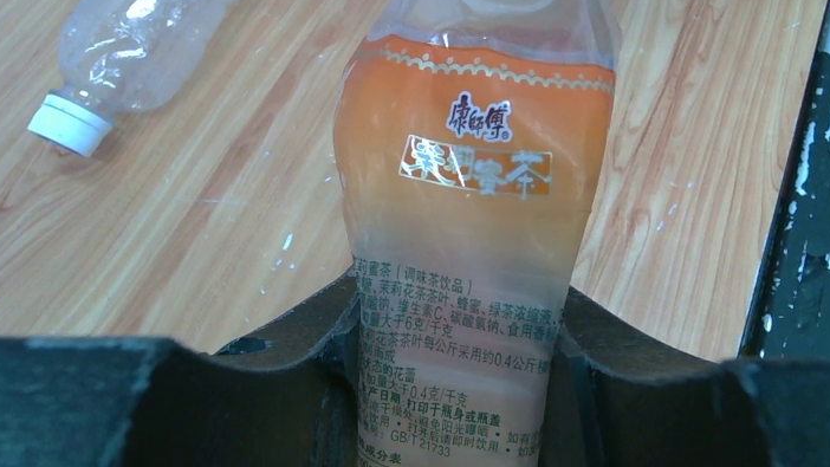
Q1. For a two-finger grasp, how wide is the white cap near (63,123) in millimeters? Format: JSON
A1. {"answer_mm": 21}

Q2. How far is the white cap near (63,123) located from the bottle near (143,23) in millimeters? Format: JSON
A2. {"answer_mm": 64}

